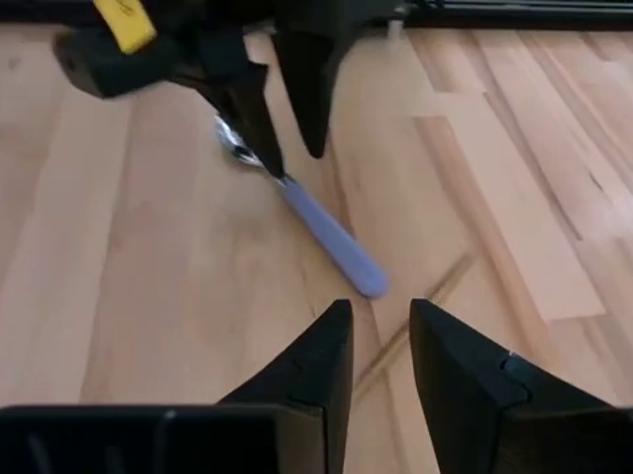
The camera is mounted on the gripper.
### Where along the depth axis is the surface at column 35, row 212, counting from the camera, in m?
roughly 0.255 meters

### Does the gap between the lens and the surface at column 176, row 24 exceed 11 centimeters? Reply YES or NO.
YES

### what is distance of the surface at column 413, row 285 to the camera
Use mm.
roughly 237 millimeters

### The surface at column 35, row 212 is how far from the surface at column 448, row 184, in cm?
roughly 25.0 centimeters

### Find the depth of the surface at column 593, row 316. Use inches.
roughly 9.0 inches

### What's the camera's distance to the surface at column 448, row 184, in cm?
roughly 28.5 centimeters

